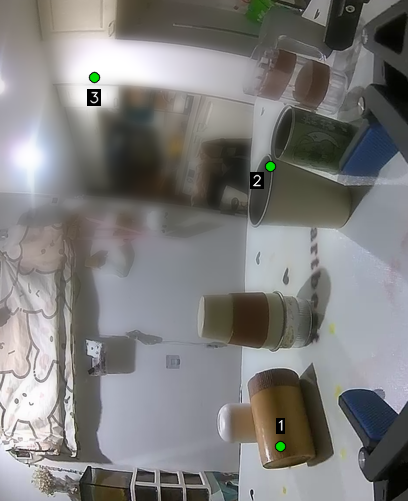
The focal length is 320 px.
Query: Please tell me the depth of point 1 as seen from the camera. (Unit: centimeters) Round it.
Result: Its depth is about 31 centimeters.
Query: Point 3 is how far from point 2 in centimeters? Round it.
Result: It's about 211 centimeters.
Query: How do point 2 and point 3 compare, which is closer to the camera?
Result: Point 2, I think.
